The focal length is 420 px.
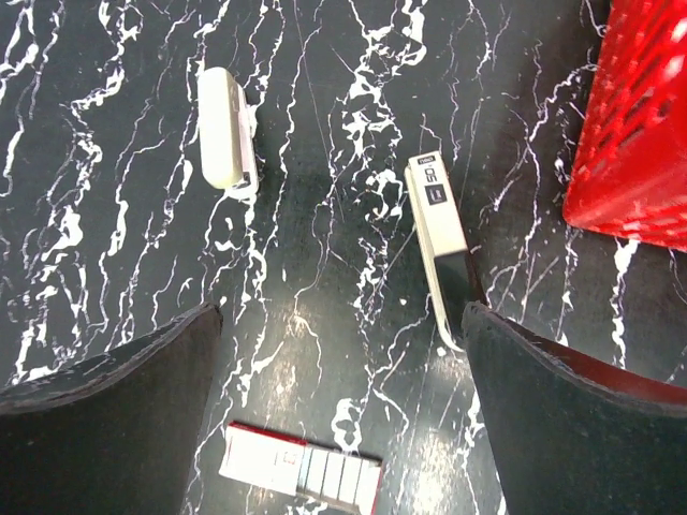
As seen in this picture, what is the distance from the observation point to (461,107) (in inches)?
13.52

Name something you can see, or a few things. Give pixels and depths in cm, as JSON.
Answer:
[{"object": "flat red-and-white cardboard box", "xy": [302, 470], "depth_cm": 33.3}, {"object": "black underside", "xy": [455, 279], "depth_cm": 28.0}]

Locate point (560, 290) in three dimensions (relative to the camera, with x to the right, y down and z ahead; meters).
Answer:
(0.162, 0.021, 0.318)

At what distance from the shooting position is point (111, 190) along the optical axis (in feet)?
1.30

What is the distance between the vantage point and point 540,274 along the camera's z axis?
0.32 metres

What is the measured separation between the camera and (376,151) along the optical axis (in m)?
0.35

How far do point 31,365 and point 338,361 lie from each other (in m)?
0.30

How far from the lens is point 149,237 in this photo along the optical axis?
1.262 ft

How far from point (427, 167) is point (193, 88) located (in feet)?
0.78

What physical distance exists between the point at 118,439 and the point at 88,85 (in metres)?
0.44

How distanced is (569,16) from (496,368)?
1.118 ft

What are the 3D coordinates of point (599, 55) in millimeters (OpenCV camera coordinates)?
(198, -163, 327)

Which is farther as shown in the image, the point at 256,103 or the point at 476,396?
the point at 256,103

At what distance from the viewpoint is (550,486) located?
0.09m

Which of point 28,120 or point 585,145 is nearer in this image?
point 585,145

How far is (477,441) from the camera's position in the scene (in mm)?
320

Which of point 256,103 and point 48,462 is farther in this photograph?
point 256,103

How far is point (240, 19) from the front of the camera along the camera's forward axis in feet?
1.27
